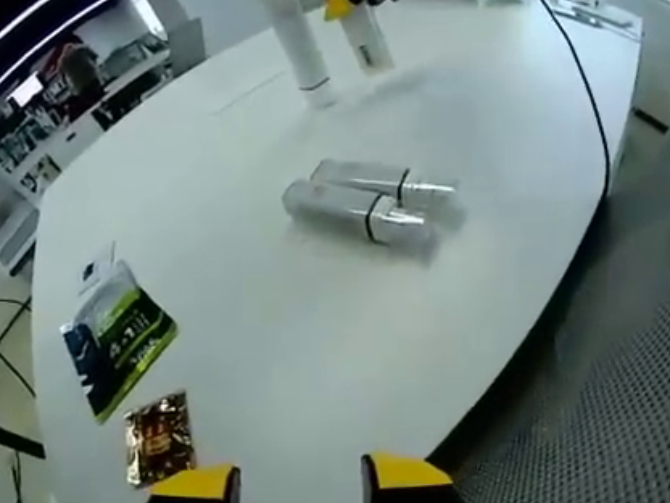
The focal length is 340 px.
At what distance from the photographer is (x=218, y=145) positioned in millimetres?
452

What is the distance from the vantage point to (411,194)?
247 mm

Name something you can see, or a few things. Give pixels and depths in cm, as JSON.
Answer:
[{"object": "green pouch", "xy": [118, 331], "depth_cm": 27.0}, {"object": "table", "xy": [263, 353], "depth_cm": 22.2}]

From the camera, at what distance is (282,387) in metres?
0.202

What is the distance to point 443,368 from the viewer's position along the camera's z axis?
0.607 ft

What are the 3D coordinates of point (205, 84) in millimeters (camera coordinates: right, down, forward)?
(-308, -432, 738)

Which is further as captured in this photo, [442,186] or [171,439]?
[442,186]

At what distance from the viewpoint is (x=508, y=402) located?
0.167m

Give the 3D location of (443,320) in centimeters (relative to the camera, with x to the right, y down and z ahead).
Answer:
(6.9, 4.1, 20.5)

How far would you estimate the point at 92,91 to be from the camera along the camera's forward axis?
178.6cm

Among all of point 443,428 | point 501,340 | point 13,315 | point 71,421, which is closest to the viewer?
point 443,428

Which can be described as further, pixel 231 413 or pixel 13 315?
pixel 13 315

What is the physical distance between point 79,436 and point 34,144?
3454 mm

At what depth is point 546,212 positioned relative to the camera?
23.6 cm

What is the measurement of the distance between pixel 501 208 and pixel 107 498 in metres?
0.393

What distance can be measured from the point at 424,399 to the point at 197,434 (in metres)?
0.152

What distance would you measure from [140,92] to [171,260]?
8.455 ft

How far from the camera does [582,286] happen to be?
0.197m
